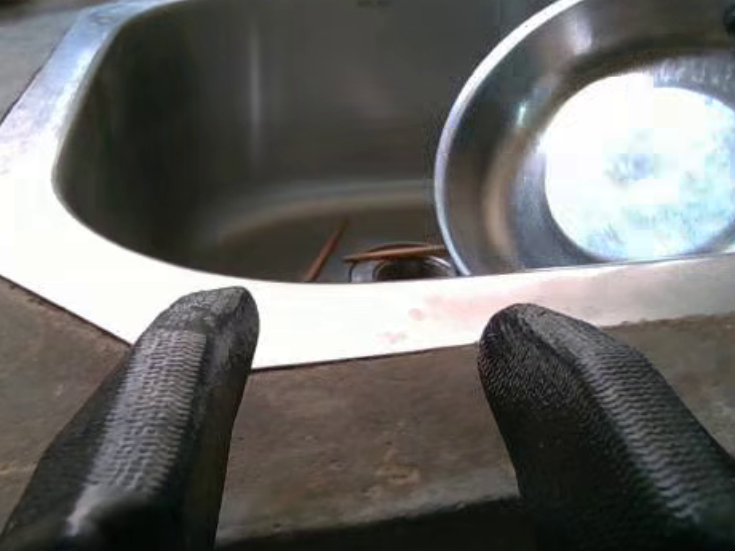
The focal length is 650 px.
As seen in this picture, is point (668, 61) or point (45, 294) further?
point (668, 61)

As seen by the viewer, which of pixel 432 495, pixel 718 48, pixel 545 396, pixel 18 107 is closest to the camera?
pixel 545 396

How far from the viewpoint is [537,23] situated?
30.6cm

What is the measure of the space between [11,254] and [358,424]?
0.10 m

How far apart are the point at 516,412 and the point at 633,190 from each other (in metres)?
0.23

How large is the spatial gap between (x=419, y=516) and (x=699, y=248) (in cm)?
21.7

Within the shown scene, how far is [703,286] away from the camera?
0.16 metres

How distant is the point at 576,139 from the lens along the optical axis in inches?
12.04

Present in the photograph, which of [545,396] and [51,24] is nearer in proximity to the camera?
[545,396]

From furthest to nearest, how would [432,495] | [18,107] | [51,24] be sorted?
[51,24]
[18,107]
[432,495]

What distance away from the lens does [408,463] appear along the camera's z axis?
0.364ft

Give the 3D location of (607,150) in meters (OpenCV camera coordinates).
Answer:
(0.110, -0.057, 0.301)

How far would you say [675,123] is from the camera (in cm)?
29.8

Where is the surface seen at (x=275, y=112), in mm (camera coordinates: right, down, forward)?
(-82, -145, 565)

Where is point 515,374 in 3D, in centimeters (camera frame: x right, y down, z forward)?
(2.2, 1.4, 9.7)

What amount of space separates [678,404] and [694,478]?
0.01 metres

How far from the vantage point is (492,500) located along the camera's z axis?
10.8 cm

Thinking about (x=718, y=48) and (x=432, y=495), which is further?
(x=718, y=48)

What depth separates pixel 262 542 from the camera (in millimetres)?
102

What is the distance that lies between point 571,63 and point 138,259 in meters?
0.24

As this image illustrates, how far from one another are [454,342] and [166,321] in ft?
0.23

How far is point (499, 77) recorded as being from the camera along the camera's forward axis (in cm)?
30.4

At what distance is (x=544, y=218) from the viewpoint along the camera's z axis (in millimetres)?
298
